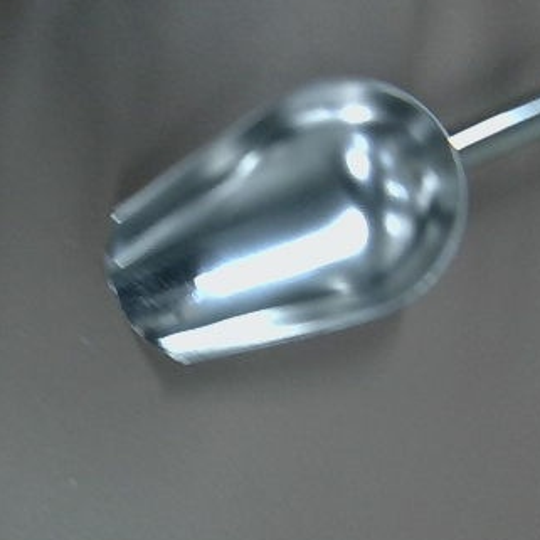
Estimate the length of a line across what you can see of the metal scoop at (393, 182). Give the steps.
Actual size ≈ 9.0 cm
Edges: (334, 79), (444, 270)
Apparent size = √((444 − 334)² + (270 − 79)²) = 220 px
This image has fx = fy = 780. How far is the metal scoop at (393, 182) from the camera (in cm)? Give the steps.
Depth = focal length × actual size ÷ apparent size = 780 × 9.0 ÷ 220 = 31.9 cm
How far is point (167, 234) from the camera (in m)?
0.321
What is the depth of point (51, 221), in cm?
33.7
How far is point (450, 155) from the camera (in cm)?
31.5
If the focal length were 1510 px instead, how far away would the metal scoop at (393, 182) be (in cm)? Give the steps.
Depth = focal length × actual size ÷ apparent size = 1510 × 9.0 ÷ 220 = 61.8 cm
